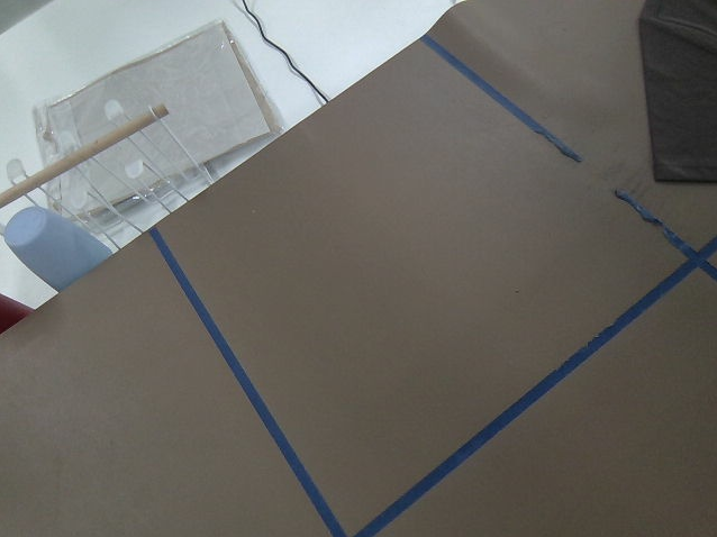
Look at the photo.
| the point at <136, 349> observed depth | 21.5 in |
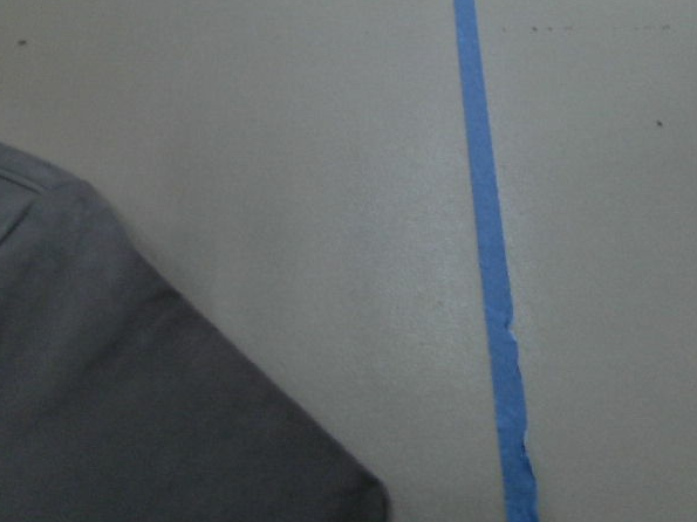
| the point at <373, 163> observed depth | 8.9 in |
